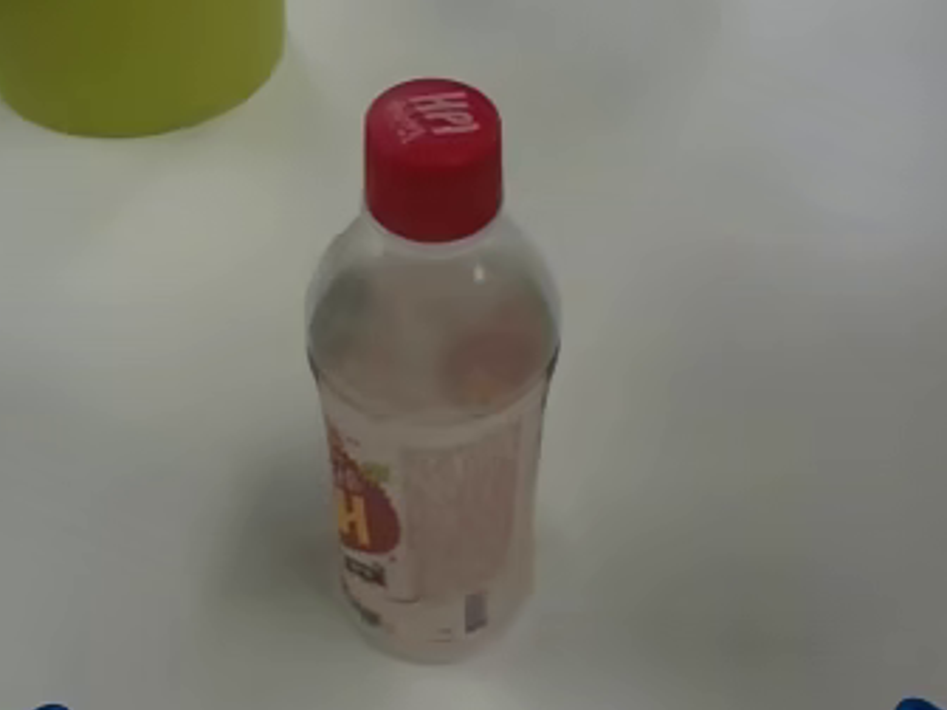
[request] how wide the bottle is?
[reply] 6.3 cm
